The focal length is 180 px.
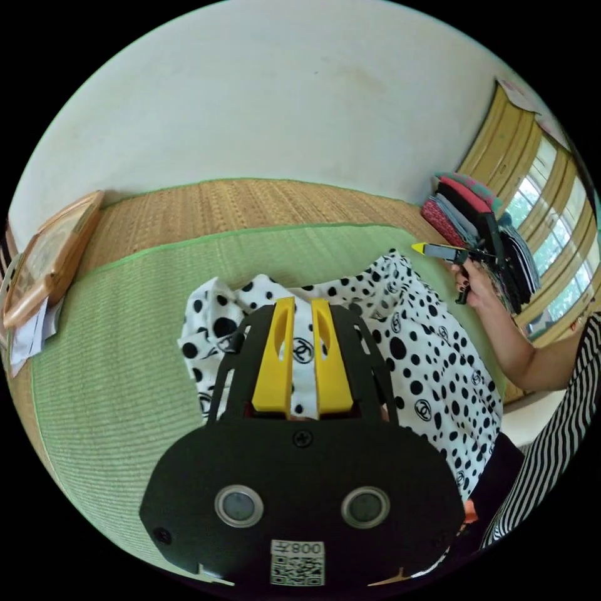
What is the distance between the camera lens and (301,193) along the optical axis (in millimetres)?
463

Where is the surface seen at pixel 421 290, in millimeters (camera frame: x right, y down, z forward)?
(278, -37, 355)

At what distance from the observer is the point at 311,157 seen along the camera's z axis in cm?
46.5

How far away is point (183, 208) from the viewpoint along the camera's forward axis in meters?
0.303

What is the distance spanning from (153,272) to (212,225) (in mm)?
148

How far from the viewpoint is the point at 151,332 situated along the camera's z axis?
170 mm

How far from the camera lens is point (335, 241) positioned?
369 mm

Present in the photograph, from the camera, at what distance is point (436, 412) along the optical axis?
0.639 feet

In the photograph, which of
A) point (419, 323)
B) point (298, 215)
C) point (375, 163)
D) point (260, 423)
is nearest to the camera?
point (260, 423)

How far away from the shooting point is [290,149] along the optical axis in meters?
0.415

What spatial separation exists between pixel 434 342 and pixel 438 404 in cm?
12.2

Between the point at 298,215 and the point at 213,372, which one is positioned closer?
the point at 213,372

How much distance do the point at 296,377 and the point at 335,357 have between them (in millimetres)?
128

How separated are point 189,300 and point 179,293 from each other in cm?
3.6

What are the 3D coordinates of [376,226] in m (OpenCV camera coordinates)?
(0.230, -0.248, 0.487)

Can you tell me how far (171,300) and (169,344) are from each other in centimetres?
6.4

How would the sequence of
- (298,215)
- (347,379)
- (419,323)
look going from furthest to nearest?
(298,215)
(419,323)
(347,379)

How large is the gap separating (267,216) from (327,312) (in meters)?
0.330

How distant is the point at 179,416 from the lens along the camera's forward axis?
0.136 meters

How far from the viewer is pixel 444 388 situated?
23.3 centimetres

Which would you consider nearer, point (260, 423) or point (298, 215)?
point (260, 423)

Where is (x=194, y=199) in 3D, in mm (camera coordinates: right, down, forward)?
(-262, -258, 330)

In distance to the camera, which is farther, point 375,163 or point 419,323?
point 375,163
